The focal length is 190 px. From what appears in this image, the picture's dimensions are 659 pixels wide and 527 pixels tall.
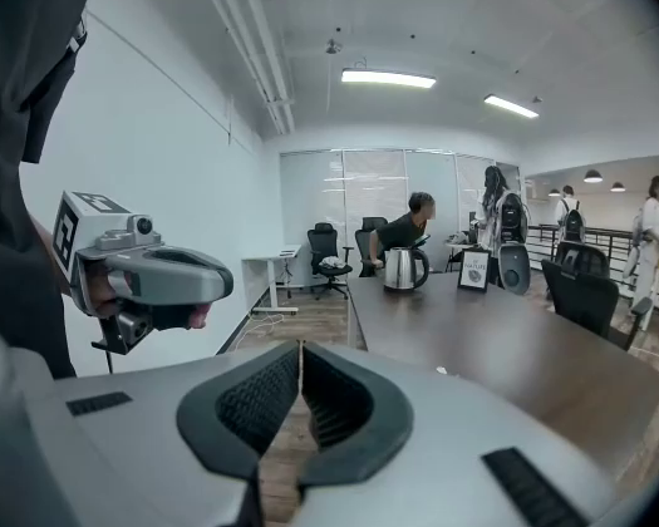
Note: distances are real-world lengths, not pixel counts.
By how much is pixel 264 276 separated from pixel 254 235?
2.377 feet

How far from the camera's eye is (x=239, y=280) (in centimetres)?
196.3

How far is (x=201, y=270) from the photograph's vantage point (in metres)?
0.12

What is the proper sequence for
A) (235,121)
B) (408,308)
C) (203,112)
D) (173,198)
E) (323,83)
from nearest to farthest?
(408,308) → (173,198) → (203,112) → (235,121) → (323,83)

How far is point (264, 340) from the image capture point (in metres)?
1.79

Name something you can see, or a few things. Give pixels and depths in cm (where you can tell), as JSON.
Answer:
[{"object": "tea bag", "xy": [443, 370]}, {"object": "kettle", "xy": [403, 266], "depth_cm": 90.9}]

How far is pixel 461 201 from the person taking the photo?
3.24 meters

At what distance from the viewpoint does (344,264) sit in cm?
293.0

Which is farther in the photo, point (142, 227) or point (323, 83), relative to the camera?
point (323, 83)

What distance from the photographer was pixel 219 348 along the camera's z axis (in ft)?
4.80

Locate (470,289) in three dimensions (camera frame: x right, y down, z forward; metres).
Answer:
(0.731, 0.140, 0.890)

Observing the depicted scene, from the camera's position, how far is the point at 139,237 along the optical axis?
0.14 meters

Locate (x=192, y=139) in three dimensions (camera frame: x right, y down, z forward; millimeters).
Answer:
(-1025, -947, 1048)

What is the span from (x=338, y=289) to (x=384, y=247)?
139.6cm

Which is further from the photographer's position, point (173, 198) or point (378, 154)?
point (378, 154)

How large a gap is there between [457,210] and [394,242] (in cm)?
257.3

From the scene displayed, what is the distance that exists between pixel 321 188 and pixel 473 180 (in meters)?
3.05

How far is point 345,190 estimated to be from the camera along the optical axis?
312.6 cm
